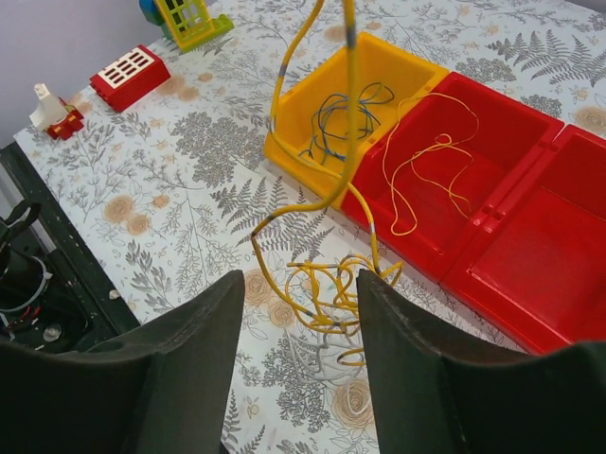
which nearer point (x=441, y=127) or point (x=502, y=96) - point (x=502, y=96)
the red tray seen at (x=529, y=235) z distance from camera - 0.37 metres
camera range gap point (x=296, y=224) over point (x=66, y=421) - 0.37 metres
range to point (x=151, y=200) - 0.46 metres
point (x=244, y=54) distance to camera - 0.57 metres
